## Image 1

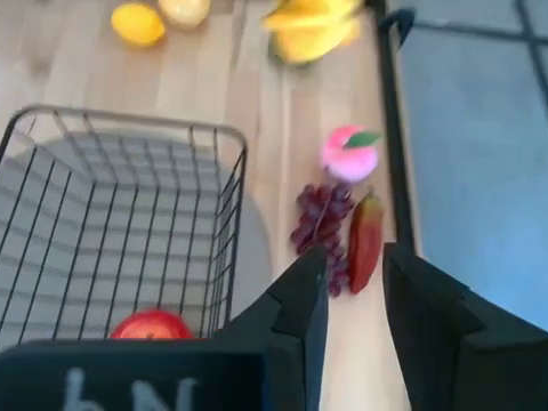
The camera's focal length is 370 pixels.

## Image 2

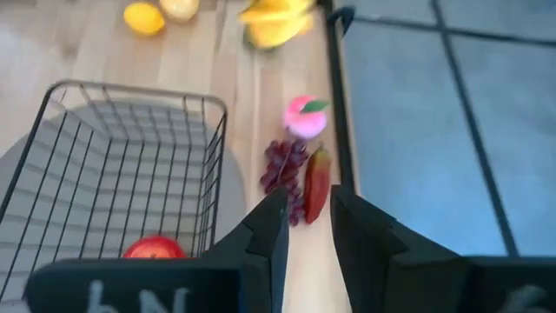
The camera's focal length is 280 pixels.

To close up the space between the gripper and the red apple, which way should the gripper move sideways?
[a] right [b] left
b
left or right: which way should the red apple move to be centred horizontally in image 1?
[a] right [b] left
a
